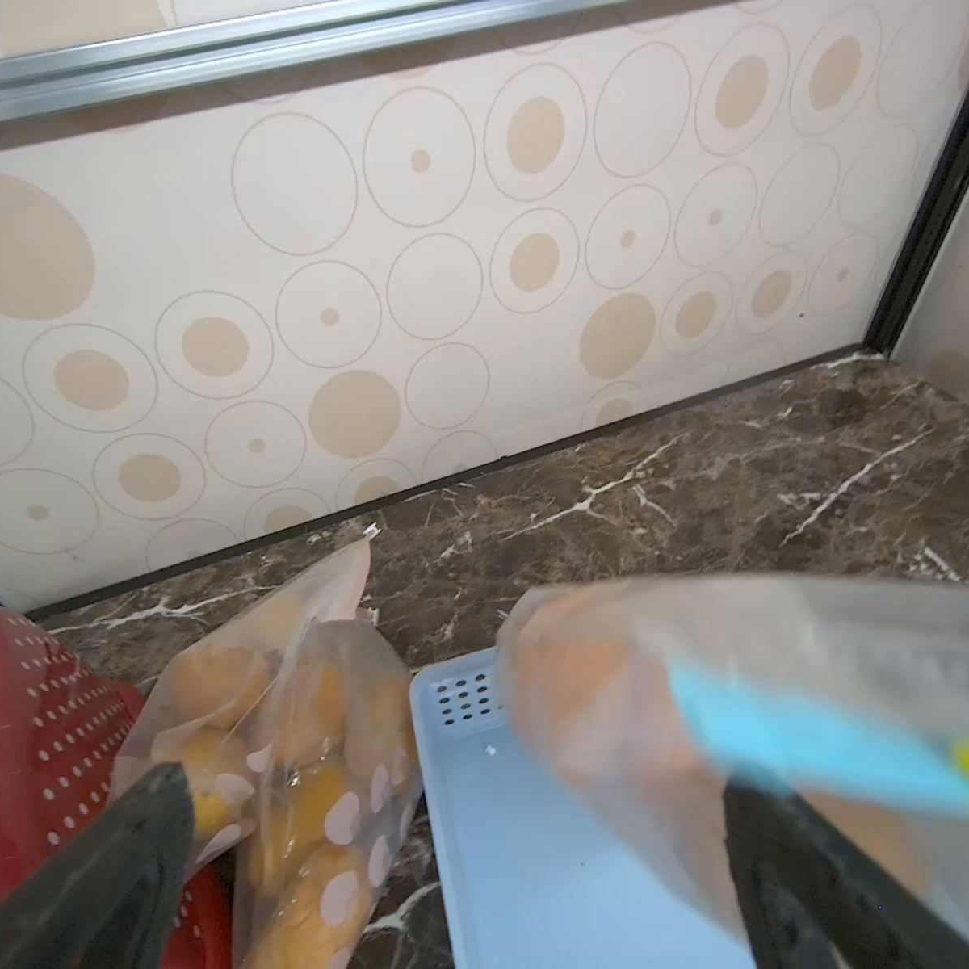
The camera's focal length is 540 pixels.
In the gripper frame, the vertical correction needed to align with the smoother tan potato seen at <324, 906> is 9in down.
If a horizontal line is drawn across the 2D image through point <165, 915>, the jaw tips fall above it.
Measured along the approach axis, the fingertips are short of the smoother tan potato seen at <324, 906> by 4in.
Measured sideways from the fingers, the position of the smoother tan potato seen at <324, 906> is 3in left.
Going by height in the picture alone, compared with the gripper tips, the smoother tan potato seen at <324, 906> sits lower.
